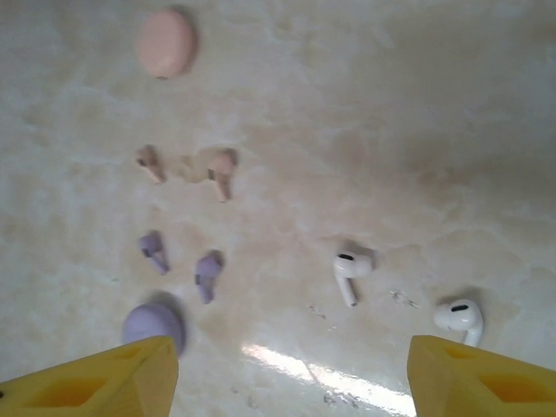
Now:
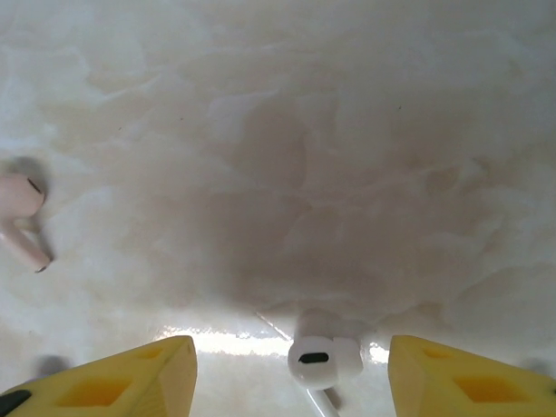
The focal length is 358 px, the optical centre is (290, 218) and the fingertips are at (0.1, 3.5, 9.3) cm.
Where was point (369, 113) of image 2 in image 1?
[395, 141]
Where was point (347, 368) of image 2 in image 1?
[364, 269]
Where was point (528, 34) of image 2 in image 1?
[477, 109]
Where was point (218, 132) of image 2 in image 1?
[320, 143]
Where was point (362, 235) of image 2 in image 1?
[383, 203]
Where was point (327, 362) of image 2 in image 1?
[352, 261]
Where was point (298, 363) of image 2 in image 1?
[336, 257]
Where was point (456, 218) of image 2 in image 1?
[433, 199]
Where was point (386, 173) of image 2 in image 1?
[400, 172]
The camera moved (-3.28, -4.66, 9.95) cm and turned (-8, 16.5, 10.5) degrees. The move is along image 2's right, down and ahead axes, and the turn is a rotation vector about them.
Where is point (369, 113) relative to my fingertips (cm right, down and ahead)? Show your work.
In image 1: (395, 141)
Lens distortion: small
Without the rotation = (395, 141) rotated by (8, -16.5, -10.5) degrees = (271, 82)
Disparity in x = 271 - 369 = -98 px
Pixels from centre = 271 - 290 = -19 px
Depth = (focal length · move right - pixels from centre · move ahead) / disparity = (358 · (-3.28) - (-19) · 9.95) / (-98) = (-1174.24 - (-189.05)) / (-98) = -985.19 / (-98) = 10.1 cm
Right of the camera = (x - centre x) · depth / focal length = (369 - 290) · 10.1 / 358 = 2.2 cm
Down from the camera = (y - centre y) · depth / focal length = (113 - 218) · 10.1 / 358 = -3.0 cm
From the fingertips = (right, down, depth) - fingertips = (2.2, -3.0, 10.1) - (0.1, 3.5, 9.3) = (2.1, -6.5, 0.8) cm
Is that point where the fingertips would close? no
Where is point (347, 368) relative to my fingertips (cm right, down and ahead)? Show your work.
In image 1: (364, 269)
Lens distortion: small
Without the rotation = (364, 269) rotated by (8, -16.5, -10.5) degrees = (263, 214)
Disparity in y = 214 - 368 = -154 px
Pixels from centre = 214 - 218 = -4 px
Depth = (focal length · move down - pixels from centre · move ahead) / disparity = (358 · (-4.66) - (-4) · 9.95) / (-154) = (-1668.28 - (-39.8)) / (-154) = -1628.48 / (-154) = 10.6 cm
Right of the camera = (x - centre x) · depth / focal length = (347 - 290) · 10.6 / 358 = 1.7 cm
Down from the camera = (y - centre y) · depth / focal length = (368 - 218) · 10.6 / 358 = 4.4 cm
From the fingertips = (right, down, depth) - fingertips = (1.7, 4.4, 10.6) - (0.1, 3.5, 9.3) = (1.6, 0.9, 1.3) cm
Is that point where the fingertips would close? maybe
